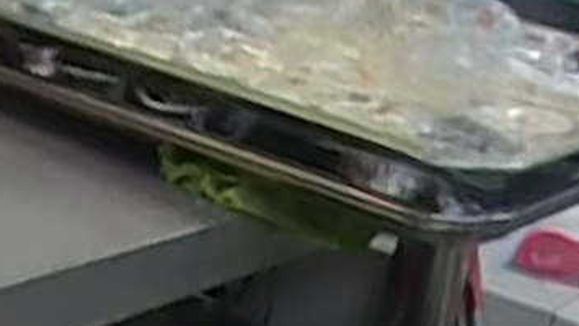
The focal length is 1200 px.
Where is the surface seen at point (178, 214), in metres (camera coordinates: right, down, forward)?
(-0.057, 0.026, 0.616)

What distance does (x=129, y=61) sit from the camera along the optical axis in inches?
27.30

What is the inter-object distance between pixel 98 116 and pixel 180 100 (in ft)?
0.19

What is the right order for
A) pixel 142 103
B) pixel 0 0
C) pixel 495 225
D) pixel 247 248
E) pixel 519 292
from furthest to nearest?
pixel 519 292 → pixel 0 0 → pixel 142 103 → pixel 247 248 → pixel 495 225

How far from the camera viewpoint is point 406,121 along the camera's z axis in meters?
0.61

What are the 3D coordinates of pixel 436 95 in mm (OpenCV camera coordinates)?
(80, -37, 651)

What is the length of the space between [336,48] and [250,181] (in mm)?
166

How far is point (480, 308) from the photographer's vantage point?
924 mm

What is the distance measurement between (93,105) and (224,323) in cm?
33.3

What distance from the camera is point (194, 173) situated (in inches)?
25.78

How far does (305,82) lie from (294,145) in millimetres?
42

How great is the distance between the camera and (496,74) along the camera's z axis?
63.4 cm

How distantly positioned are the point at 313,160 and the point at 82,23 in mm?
220

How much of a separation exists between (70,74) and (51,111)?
28mm

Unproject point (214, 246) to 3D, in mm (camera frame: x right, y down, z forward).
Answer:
(-38, 42, 601)

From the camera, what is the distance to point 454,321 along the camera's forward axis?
37.27 inches

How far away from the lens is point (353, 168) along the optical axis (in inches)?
24.34

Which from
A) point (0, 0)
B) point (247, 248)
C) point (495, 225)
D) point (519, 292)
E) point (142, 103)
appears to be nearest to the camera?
point (495, 225)

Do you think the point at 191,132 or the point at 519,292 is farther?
the point at 519,292

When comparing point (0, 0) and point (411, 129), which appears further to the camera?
point (0, 0)

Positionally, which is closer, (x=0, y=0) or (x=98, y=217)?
(x=98, y=217)

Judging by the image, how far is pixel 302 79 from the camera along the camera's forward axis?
0.67 meters

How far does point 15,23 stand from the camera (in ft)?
2.52
